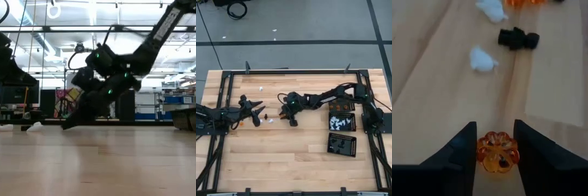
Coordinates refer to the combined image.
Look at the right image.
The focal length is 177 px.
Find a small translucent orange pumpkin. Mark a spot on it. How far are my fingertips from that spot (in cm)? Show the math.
Where the fingertips would meet: pixel (494, 128), depth ≈ 10.9 cm
Small translucent orange pumpkin: pixel (497, 152), depth ≈ 8.8 cm
Ahead = object depth - fingertip depth = 8.8 - 10.9 = -2.1 cm
Right of the fingertips ≈ 0.0 cm
Down from the fingertips ≈ 0.8 cm
Straight-line distance = sqrt(ahead^2 + right^2 + down^2) = sqrt((-2.1)^2 + 0.0^2 + 0.8^2) = 2.2 cm
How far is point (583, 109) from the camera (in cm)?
12.9
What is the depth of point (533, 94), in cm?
13.5
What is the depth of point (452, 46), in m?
0.161
